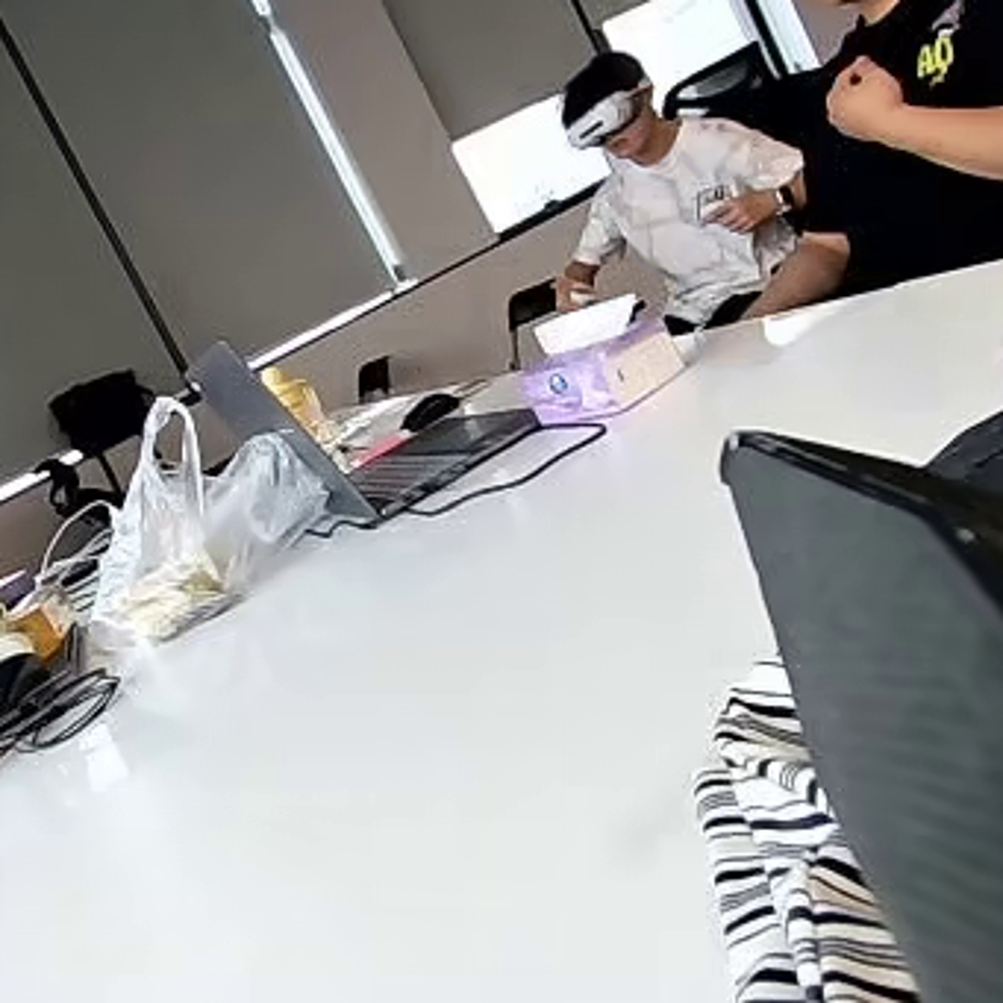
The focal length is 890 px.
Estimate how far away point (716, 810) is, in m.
0.295
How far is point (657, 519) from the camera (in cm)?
56.0
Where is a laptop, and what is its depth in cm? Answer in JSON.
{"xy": [263, 410], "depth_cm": 96.4}
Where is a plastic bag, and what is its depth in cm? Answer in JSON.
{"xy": [195, 539], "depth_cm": 90.1}
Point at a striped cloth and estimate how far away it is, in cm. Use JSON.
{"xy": [825, 983], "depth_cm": 21.3}
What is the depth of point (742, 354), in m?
0.832
